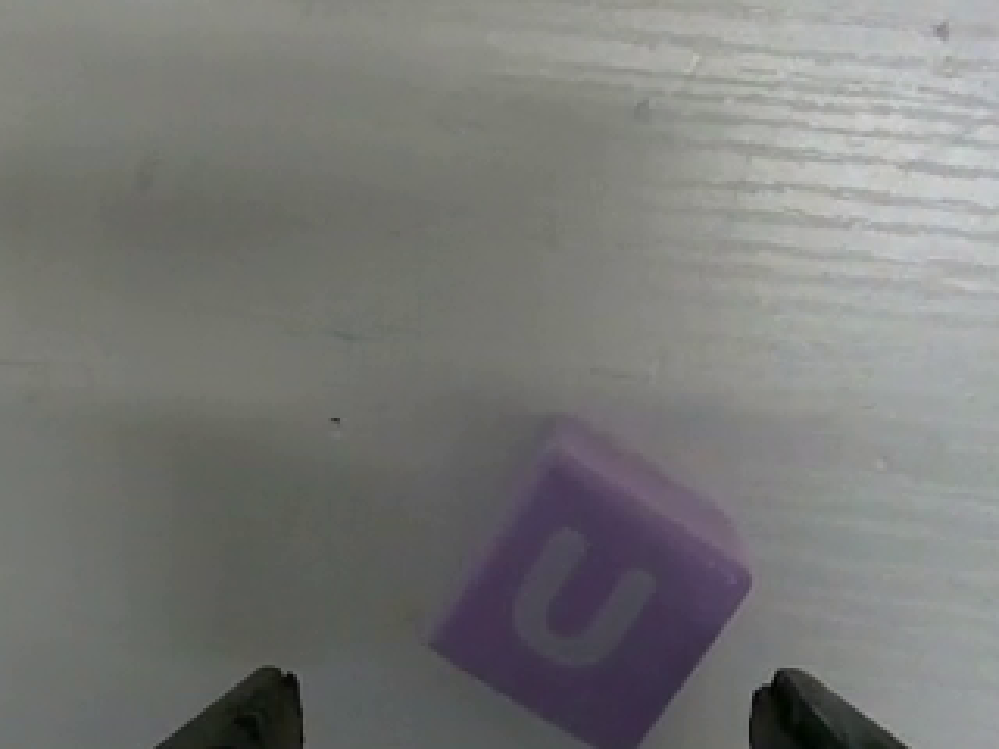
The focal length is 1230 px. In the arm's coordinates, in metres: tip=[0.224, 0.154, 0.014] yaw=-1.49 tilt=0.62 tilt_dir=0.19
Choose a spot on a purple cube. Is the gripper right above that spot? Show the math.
Purple cube: at (610, 578)
Where the gripper would land: (540, 621)
Gap right in the picture ≈ 0.010 m
Gap up in the picture ≈ 0.006 m
Picture right, in the arm's axes = (cos(yaw), sin(yaw)) = (cos(-1.49), sin(-1.49)) = (0.081, -0.997)
Picture up, in the arm's axes = (-sin(yaw), cos(yaw)) = (0.997, 0.081)
Move = gap right × picture right + gap up × picture up = 0.010 × (0.081, -0.997) + 0.006 × (0.997, 0.081) = (0.007, -0.009) m
Goal = tip + move = (0.224, 0.154) + (0.007, -0.009) = (0.231, 0.145) m
Distance to move = √(0.007² + (-0.009)²) = 0.011 m
Lined up (within 0.02 m)? 0.011 < 0.02, so yes
